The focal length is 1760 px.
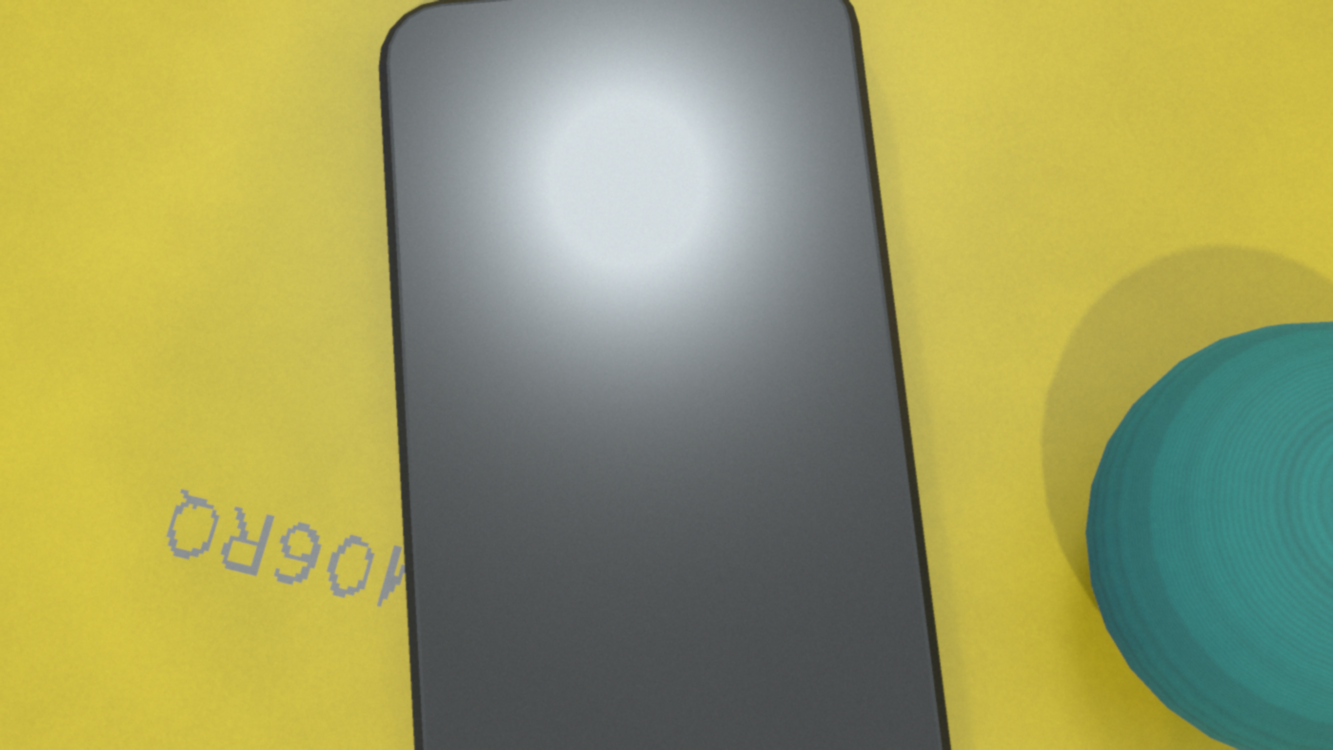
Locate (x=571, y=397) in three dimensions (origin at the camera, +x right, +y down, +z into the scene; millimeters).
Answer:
(-14, 3, 254)

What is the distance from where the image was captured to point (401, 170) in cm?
26.3

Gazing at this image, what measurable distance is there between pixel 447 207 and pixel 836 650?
0.086 m

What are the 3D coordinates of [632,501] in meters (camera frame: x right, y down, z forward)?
(-0.005, 0.018, 0.250)

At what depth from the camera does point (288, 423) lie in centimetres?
26.2

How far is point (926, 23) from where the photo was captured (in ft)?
0.909

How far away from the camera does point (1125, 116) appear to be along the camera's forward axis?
0.273 metres

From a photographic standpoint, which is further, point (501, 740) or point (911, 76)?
point (911, 76)

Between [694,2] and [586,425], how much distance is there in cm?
6.8

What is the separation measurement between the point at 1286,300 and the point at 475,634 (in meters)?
0.130

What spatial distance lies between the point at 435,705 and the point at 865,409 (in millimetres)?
73

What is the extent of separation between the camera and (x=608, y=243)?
260 millimetres

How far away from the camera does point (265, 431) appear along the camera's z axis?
0.262 metres

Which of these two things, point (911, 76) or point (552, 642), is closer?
point (552, 642)

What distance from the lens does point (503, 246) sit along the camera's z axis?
10.22 inches

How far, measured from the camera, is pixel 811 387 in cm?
25.4

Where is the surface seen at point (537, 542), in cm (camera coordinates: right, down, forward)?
(-1.8, 2.4, 24.9)

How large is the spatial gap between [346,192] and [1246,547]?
14.2 centimetres

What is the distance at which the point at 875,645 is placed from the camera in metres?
0.245

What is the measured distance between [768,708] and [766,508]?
0.091ft
